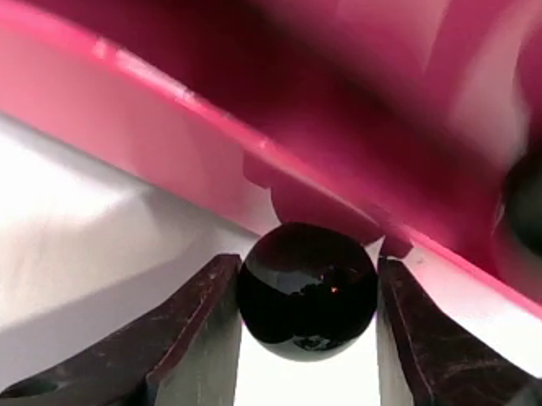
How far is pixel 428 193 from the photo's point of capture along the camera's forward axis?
173 mm

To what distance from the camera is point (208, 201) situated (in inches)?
5.69

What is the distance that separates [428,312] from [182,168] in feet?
0.178

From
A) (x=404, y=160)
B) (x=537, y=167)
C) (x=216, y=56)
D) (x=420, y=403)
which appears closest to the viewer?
(x=420, y=403)

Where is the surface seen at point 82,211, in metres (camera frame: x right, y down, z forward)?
(-0.040, 0.002, 0.143)

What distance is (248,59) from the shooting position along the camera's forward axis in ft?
0.451

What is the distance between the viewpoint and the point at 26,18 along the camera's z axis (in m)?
0.085

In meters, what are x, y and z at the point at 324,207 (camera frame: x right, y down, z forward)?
(0.011, 0.001, 0.126)

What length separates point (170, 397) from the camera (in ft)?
0.280

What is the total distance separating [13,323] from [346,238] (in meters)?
0.069

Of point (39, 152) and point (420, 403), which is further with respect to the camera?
point (39, 152)

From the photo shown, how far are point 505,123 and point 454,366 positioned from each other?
0.042 m

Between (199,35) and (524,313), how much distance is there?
0.109 m

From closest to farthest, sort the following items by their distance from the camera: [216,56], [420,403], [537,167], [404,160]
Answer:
[420,403] < [537,167] < [216,56] < [404,160]

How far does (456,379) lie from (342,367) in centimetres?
11.7

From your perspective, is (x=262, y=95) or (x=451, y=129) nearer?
(x=451, y=129)

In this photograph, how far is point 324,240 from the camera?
5.11 inches

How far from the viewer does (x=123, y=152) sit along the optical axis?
12.9cm

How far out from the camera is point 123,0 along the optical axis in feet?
0.393

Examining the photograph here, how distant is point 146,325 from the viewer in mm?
103

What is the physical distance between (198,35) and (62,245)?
52mm

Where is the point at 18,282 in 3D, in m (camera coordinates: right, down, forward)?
(-0.050, 0.016, 0.134)

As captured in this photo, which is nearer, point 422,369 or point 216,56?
point 422,369
